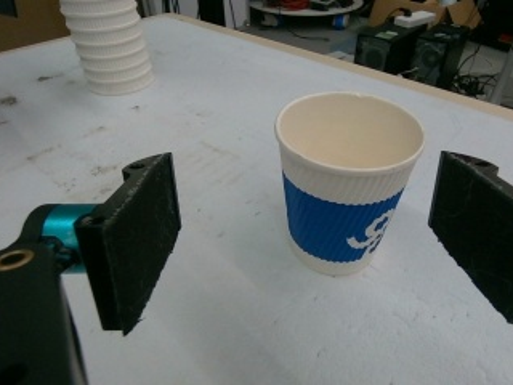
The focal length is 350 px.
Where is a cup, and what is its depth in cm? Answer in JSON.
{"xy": [348, 135], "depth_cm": 21.6}
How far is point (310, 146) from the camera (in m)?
0.216
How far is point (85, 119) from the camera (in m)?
0.370
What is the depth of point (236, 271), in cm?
22.1
